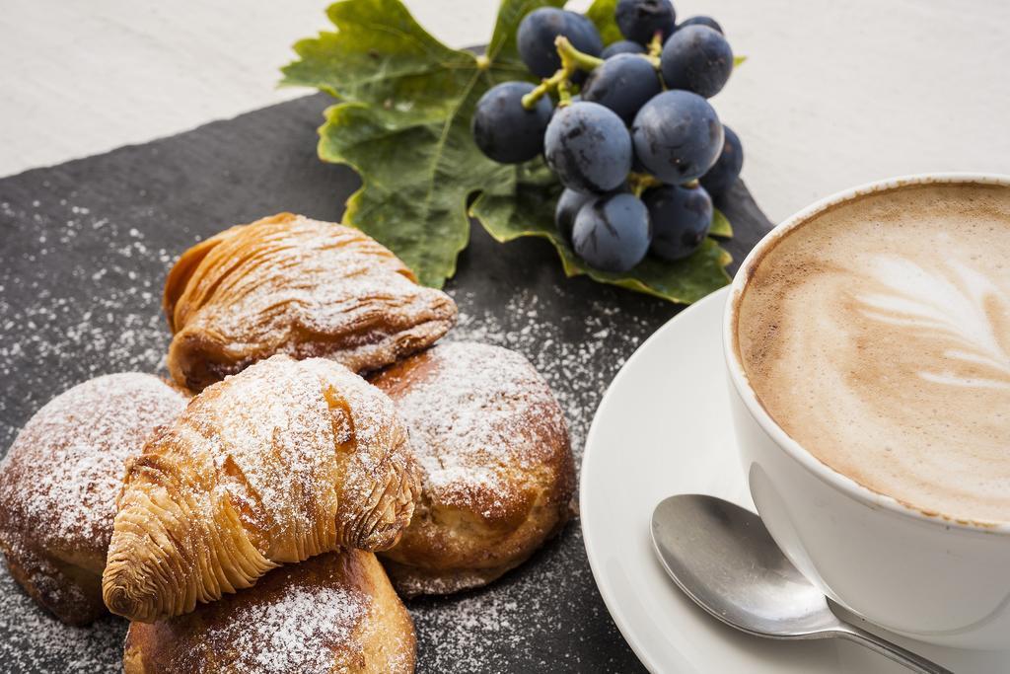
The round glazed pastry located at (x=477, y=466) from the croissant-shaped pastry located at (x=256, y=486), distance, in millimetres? About 56mm.
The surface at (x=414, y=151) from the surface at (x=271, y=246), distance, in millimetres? About 102mm.
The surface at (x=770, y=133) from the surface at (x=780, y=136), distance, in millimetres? About 4mm.
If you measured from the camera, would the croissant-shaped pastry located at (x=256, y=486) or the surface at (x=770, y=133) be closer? The croissant-shaped pastry located at (x=256, y=486) sits closer.
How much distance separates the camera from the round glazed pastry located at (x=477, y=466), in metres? Close to 0.373m.
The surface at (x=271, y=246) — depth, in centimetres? Depth: 40.2cm.
